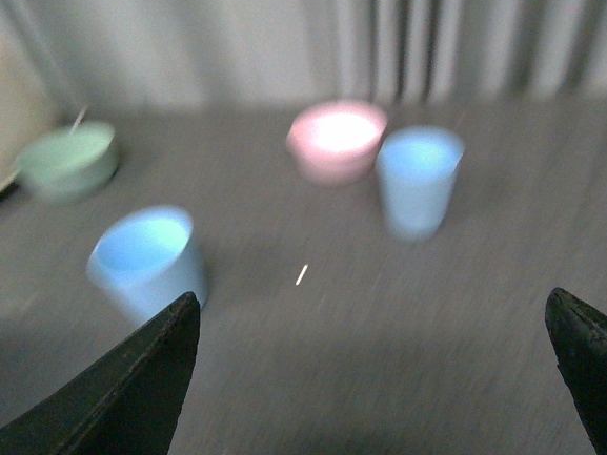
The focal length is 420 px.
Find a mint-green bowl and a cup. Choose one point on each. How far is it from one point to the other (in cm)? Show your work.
Mint-green bowl: pixel (64, 173), depth ≈ 51.5 cm
Cup: pixel (419, 156), depth ≈ 43.1 cm
Offset in the image plane ≈ 42.2 cm
Depth offset = 51.5 - 43.1 = 8.4 cm
Straight-line distance = sqrt(offset in the image plane^2 + depth offset^2) = sqrt(42.2^2 + 8.4^2) = 43.0 cm
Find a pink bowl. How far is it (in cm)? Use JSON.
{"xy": [335, 135], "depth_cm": 58.1}
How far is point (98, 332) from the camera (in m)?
0.363
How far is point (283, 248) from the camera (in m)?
0.436
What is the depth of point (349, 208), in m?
0.484
